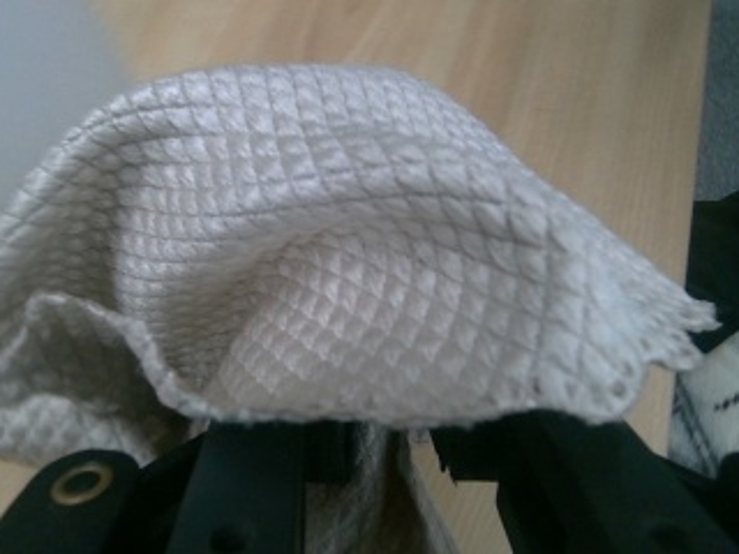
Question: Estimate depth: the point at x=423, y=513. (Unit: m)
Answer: 0.088

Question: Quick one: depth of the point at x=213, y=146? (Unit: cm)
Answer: 6.3

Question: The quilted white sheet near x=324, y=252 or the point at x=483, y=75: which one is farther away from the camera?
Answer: point at x=483, y=75

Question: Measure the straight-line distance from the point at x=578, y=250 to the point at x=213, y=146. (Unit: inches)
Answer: 1.8

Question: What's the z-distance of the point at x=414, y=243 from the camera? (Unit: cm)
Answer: 6.2

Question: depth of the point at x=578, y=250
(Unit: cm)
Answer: 5.8

